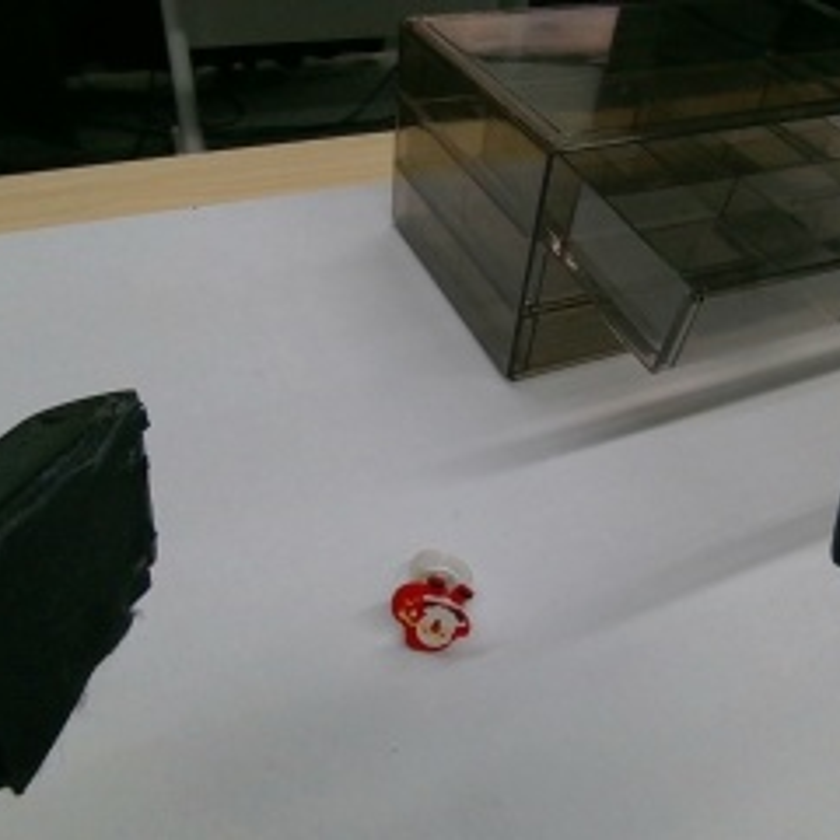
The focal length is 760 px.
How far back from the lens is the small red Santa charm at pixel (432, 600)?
0.225 m
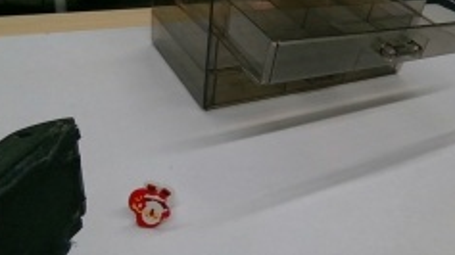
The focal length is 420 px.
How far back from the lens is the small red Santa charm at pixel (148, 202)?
0.240 m
